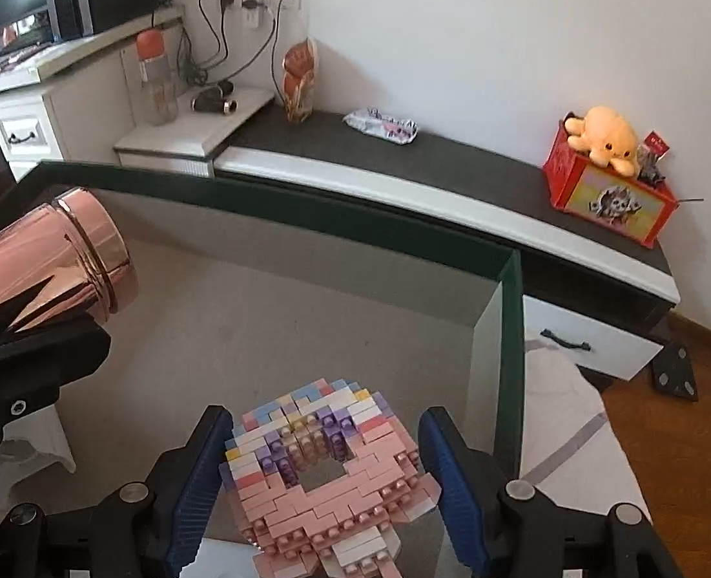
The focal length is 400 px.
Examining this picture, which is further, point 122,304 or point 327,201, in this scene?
point 327,201

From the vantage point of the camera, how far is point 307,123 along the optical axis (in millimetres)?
993

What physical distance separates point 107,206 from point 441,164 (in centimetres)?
84.3

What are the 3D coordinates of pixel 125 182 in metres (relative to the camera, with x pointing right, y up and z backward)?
(-0.124, 0.060, -0.186)

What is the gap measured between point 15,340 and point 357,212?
5.51 inches

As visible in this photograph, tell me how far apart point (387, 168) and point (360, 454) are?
0.849m

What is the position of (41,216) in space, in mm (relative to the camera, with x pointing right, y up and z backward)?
(-93, 24, -91)

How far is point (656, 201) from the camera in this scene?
753mm

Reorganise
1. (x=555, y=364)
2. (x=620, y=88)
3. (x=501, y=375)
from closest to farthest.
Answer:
1. (x=501, y=375)
2. (x=555, y=364)
3. (x=620, y=88)

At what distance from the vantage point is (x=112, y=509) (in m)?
0.059

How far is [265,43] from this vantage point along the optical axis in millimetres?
937

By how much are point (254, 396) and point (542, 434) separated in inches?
5.30

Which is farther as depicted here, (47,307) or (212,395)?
(212,395)

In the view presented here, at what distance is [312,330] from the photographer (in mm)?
189

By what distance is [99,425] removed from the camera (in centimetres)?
14.1

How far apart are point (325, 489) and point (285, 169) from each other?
0.832m

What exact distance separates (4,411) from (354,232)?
15.1cm

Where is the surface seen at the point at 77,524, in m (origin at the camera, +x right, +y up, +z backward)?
(-0.058, -0.049, -0.057)

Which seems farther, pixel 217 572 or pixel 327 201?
pixel 327 201

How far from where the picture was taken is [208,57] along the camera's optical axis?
0.986 metres

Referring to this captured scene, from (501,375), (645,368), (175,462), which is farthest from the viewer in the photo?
(645,368)

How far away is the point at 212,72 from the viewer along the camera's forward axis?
1020 millimetres

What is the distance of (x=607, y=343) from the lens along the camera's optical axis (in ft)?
2.886
